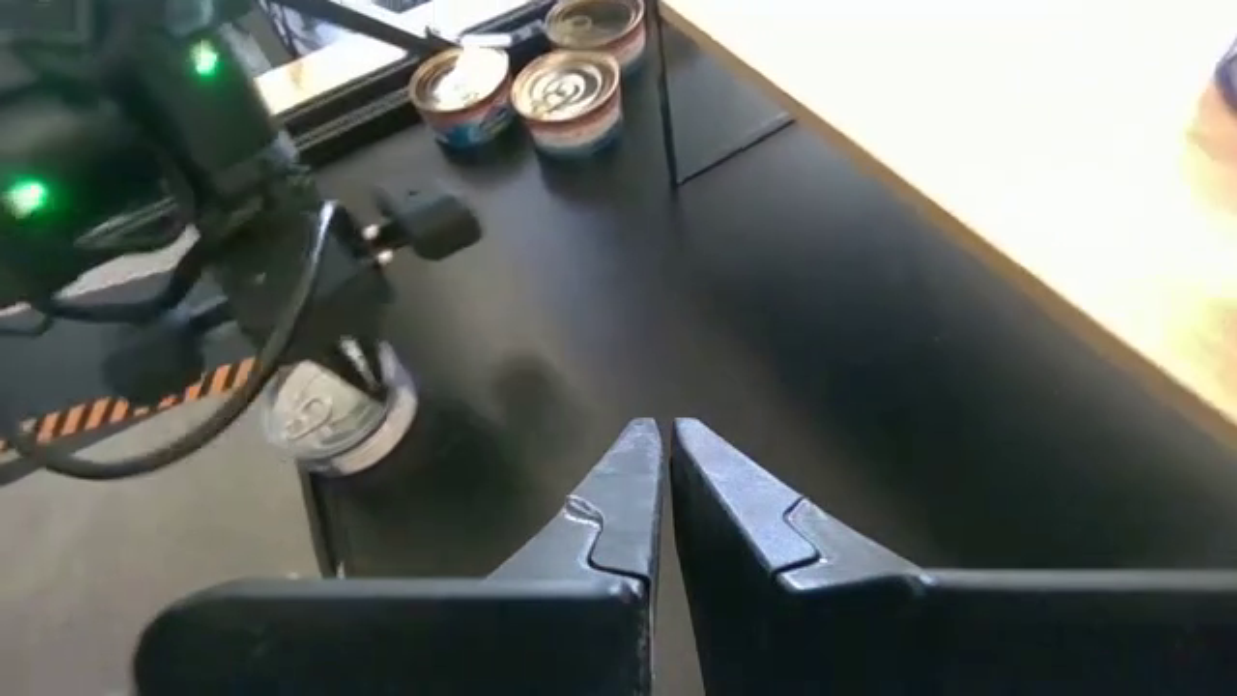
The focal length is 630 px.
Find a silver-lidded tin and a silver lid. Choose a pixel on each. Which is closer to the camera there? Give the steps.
Silver-lidded tin: at (333, 426), depth ≈ 37.9 cm
Silver lid: at (565, 86), depth ≈ 51.2 cm
Compare the depths: 37.9 < 51.2
Closer: silver-lidded tin
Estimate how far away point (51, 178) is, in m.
0.213
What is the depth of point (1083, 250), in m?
0.223
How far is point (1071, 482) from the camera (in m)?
0.320
